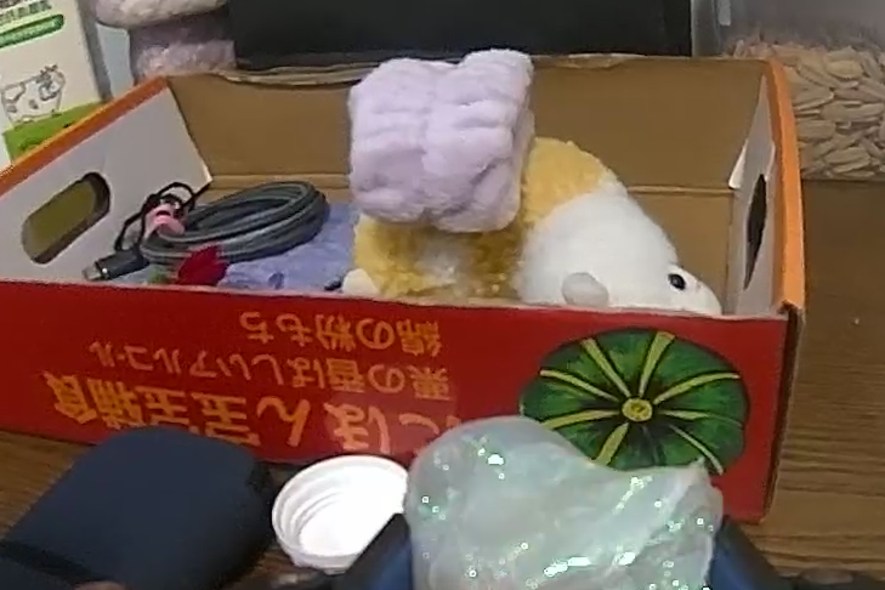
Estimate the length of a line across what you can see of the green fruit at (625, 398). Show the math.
Real size ≈ 5.7 cm
Edges: (523, 393), (747, 405)
Size in the image = √((747 - 523)² + (405 - 393)²) = 224 px
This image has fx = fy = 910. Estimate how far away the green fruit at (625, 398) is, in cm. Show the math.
Distance = focal length × real size / size in the image = 910 × 5.7 / 224 = 23.2 cm
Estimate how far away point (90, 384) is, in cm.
26.7
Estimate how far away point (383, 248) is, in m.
0.318
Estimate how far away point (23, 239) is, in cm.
34.7
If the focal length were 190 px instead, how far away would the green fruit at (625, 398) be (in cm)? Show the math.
Distance = focal length × real size / size in the image = 190 × 5.7 / 224 = 4.8 cm
